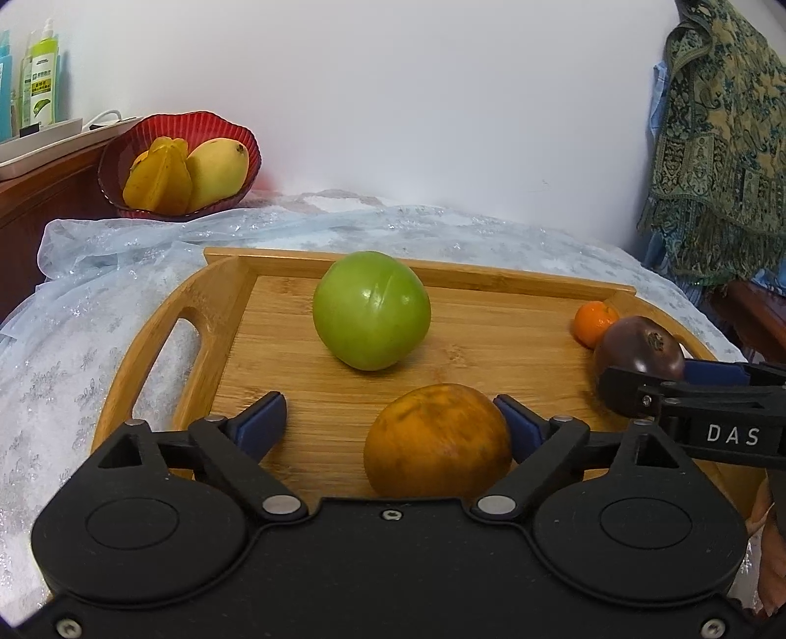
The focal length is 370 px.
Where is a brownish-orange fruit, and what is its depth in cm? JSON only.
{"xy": [440, 440], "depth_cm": 10.9}
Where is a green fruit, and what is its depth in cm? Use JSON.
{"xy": [372, 307], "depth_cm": 16.8}
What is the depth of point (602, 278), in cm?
39.7
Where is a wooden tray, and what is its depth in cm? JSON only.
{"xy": [500, 327], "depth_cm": 25.0}
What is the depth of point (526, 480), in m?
0.067
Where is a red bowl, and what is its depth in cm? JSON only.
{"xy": [197, 127], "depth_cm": 43.2}
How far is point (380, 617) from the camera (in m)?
0.036
